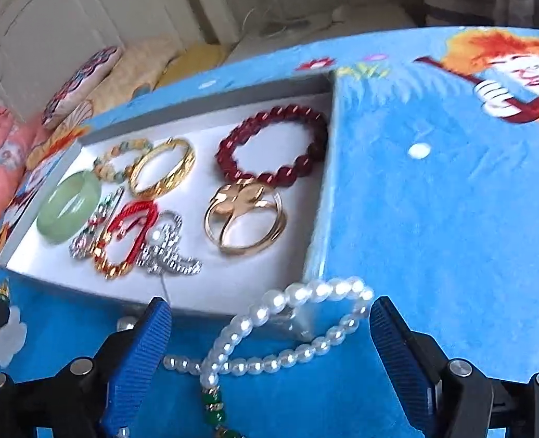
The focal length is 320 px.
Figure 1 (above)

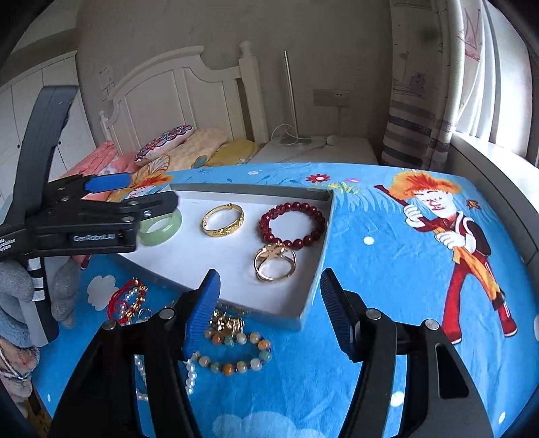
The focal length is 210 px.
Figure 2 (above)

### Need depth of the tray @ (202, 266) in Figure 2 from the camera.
About 0.225 meters.

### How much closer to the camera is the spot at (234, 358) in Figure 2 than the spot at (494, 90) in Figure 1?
0.041 meters.

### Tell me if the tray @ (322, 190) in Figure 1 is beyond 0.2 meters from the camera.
No.

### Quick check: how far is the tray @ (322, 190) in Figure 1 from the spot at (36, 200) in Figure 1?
About 0.292 meters.

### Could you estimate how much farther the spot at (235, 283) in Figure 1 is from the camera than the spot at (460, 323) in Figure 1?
About 0.049 meters.

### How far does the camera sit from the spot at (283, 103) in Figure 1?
About 0.225 meters.

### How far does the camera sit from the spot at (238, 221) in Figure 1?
About 0.182 meters.

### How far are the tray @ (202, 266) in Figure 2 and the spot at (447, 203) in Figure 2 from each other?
About 0.369 meters.

